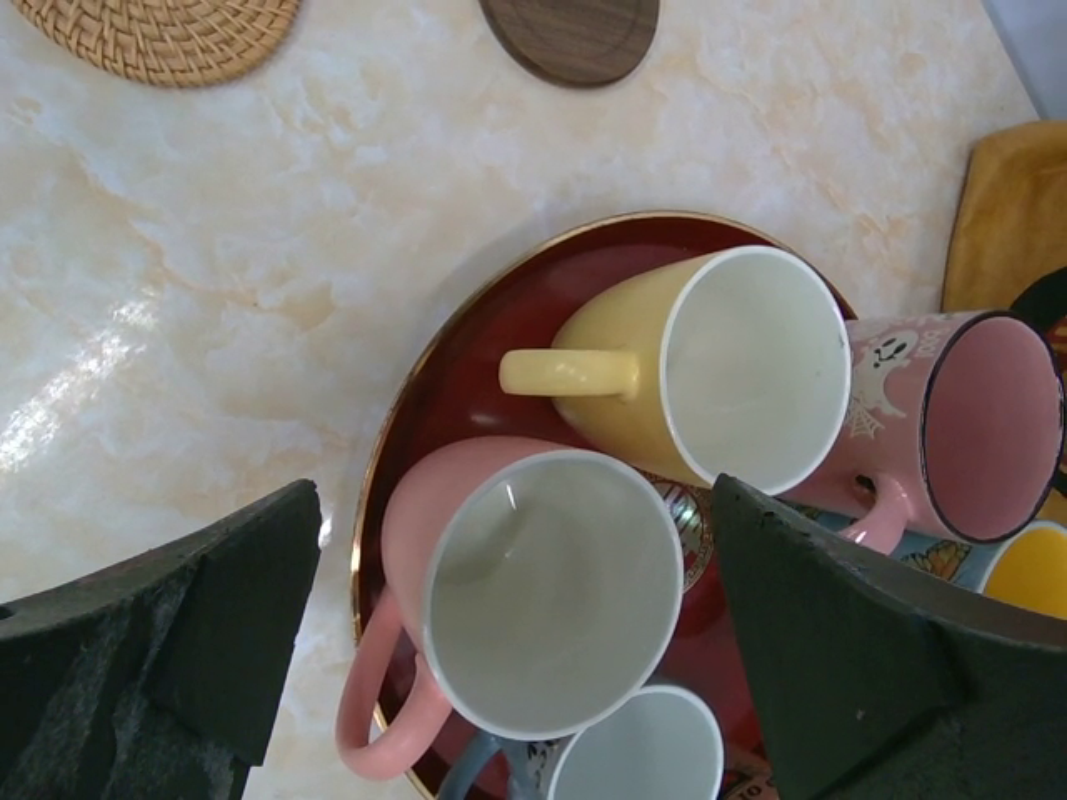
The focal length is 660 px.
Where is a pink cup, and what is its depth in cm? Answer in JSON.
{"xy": [530, 554], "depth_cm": 26.5}
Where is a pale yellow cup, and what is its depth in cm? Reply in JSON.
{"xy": [706, 367], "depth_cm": 26.8}
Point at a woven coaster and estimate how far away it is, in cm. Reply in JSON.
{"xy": [160, 42], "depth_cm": 22.1}
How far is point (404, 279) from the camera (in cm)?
26.5
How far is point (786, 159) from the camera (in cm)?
34.6
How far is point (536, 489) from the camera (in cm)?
26.1
